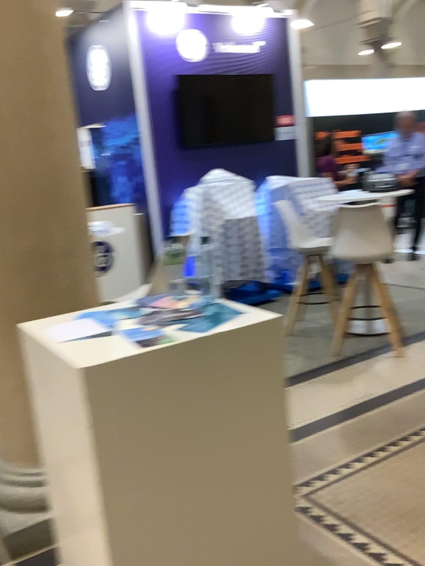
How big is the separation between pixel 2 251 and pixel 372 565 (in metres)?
1.79

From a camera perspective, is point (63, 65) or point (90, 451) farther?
point (63, 65)

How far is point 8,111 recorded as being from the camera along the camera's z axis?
238 cm

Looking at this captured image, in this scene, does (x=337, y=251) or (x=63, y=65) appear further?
(x=337, y=251)

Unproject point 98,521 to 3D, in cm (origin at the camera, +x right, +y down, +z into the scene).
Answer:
(-29, 61, 161)

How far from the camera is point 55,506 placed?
2.12 meters

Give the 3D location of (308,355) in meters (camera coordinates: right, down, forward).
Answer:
(0.68, 0.51, 4.41)

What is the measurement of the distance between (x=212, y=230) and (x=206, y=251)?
0.07 m

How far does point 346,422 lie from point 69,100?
84.7 inches

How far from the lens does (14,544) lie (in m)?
2.53

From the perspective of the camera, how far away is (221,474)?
176 centimetres

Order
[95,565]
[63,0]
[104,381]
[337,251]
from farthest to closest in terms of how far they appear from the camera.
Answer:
[337,251], [63,0], [95,565], [104,381]

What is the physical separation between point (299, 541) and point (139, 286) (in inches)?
47.6

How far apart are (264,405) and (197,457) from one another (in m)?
0.24

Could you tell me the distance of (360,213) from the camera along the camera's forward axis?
4246mm

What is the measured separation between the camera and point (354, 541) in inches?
92.4

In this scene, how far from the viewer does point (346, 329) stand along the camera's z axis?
4610mm

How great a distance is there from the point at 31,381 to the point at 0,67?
48.2 inches

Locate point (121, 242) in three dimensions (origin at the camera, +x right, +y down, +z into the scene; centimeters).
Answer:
(-38, -17, 263)

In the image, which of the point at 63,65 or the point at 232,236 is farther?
the point at 63,65

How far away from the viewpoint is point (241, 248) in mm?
2018

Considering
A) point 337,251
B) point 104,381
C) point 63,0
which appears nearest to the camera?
point 104,381

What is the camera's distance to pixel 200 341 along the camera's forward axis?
1.68 meters
